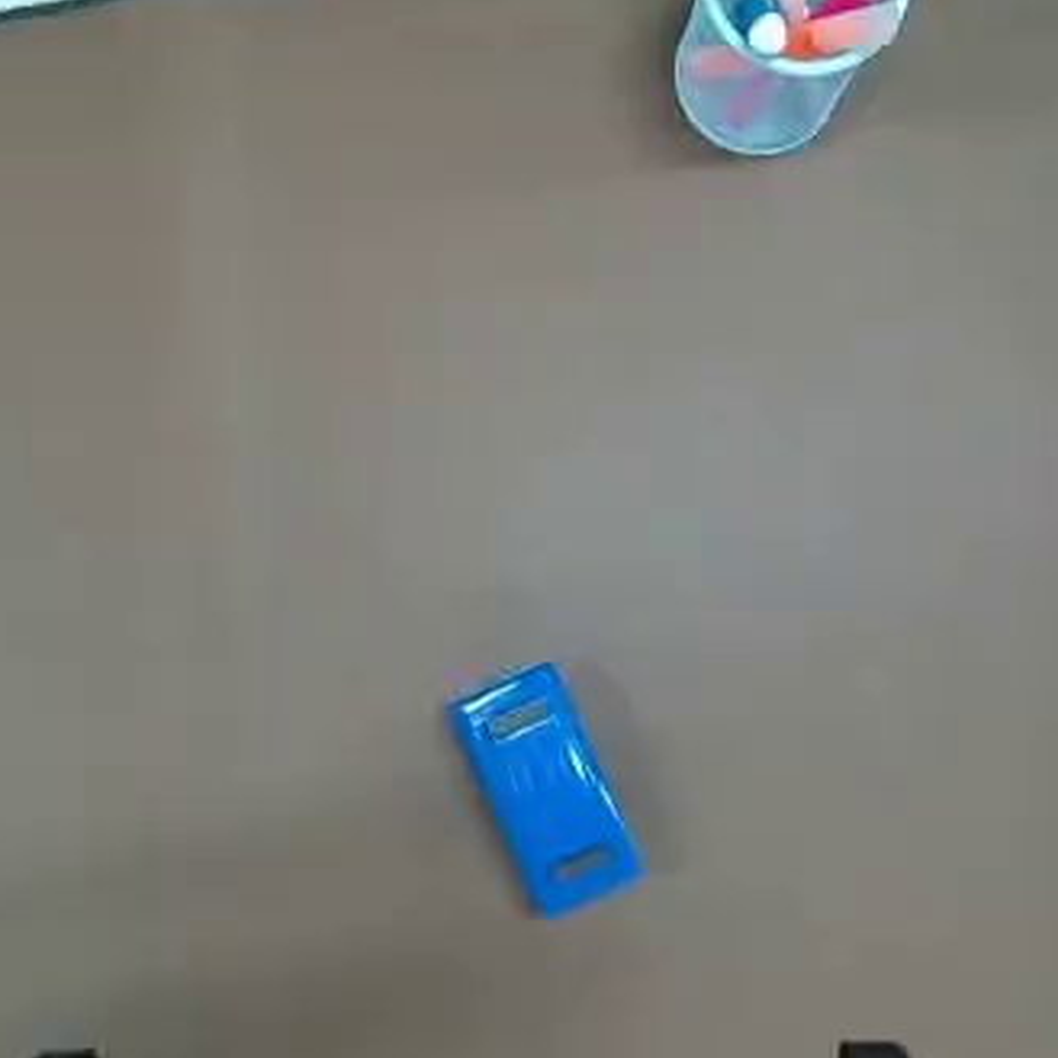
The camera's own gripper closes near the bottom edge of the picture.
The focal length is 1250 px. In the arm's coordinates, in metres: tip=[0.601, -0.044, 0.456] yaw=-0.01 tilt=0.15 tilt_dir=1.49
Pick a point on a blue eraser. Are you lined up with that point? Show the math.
Blue eraser: at (522, 738)
Spot straight below the gripper: (527, 769)
Gap right in the image: about -0.002 m
Gap up in the image: about 0.014 m
Image right, in the arm's axes = (cos(yaw), sin(yaw)) = (cos(-0.01), sin(-0.01)) = (1.000, -0.010)
Image up, in the arm's axes = (-sin(yaw), cos(yaw)) = (0.010, 1.000)
Move = gap right * image right + gap up * image up = -0.002 * (1.000, -0.010) + 0.014 * (0.010, 1.000) = (-0.002, 0.014) m
Goal = tip + move = (0.601, -0.044) + (-0.002, 0.014) = (0.599, -0.030) m
Length of the move = sqrt((-0.002)^2 + 0.014^2) = 0.014 m
Lined up (within 0.02 m)? 0.014 < 0.02, so yes
